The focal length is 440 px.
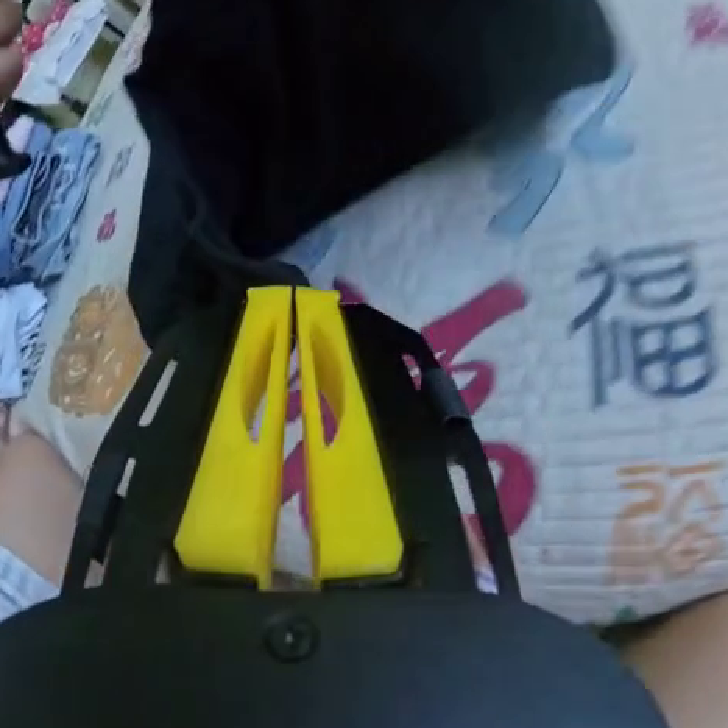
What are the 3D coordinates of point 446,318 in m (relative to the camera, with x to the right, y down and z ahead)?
(0.053, -0.028, 0.276)

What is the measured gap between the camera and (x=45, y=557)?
36.3 cm

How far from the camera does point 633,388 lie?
0.699 ft

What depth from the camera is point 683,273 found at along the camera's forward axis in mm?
210

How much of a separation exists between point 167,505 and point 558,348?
227mm

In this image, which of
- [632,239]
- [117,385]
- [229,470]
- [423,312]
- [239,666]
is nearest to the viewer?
[239,666]

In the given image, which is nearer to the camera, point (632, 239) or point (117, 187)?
point (632, 239)

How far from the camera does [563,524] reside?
21.5cm

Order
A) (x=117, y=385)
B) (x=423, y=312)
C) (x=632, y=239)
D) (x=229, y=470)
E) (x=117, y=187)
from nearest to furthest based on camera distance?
1. (x=229, y=470)
2. (x=632, y=239)
3. (x=423, y=312)
4. (x=117, y=385)
5. (x=117, y=187)

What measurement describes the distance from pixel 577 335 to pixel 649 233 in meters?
0.075

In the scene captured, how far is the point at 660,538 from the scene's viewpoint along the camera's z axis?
18.8 centimetres

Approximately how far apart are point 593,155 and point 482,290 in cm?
11.7

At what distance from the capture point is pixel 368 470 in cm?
7.6

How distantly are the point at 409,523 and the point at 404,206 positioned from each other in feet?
0.903

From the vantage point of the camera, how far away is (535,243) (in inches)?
10.09

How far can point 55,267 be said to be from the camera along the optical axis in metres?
0.565

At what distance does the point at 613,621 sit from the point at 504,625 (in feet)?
0.744

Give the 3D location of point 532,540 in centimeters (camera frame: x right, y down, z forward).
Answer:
(9.1, 9.5, 22.2)

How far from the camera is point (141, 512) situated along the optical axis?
63 millimetres

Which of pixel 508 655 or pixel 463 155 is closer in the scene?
pixel 508 655

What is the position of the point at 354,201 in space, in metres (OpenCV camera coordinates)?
(-0.005, -0.125, 0.325)

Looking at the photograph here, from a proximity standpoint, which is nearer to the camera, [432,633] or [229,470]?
[432,633]

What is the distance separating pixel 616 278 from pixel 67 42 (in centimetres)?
170.4
